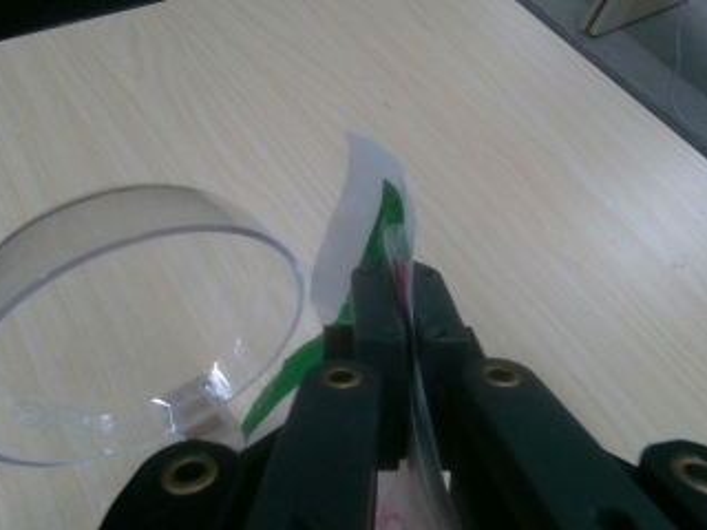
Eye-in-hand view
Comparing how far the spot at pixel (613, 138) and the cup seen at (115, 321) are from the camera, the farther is the spot at pixel (613, 138).
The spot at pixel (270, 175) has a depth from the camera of 0.32m.
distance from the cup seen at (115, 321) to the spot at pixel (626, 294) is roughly 0.31m
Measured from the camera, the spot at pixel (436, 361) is 0.08m away.
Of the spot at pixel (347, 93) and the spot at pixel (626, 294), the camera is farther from the spot at pixel (347, 93).
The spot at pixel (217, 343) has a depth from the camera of 0.26m.
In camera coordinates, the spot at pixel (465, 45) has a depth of 0.41m.
